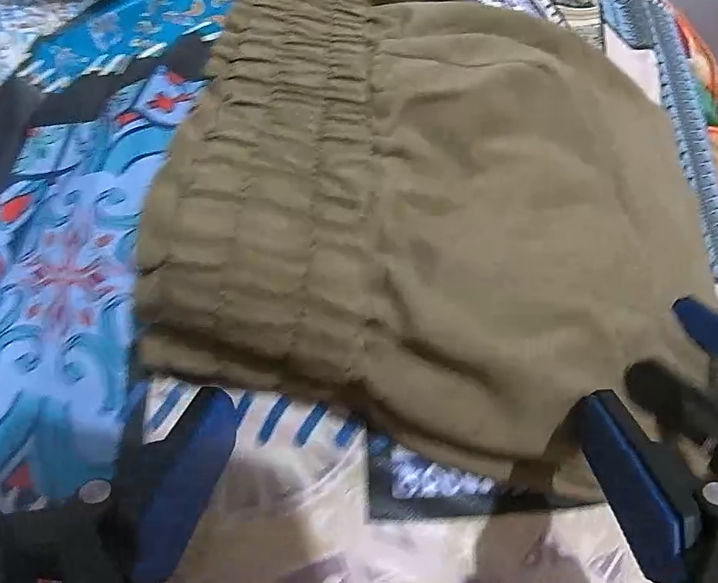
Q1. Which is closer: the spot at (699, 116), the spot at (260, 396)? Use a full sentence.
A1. Between the spot at (699, 116) and the spot at (260, 396), the one that comes first in depth is the spot at (260, 396).

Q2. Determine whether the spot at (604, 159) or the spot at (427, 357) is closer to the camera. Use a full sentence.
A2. Of the spot at (604, 159) and the spot at (427, 357), the one in front from the camera's view is the spot at (427, 357).

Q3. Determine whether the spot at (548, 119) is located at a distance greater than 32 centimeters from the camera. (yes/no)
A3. no

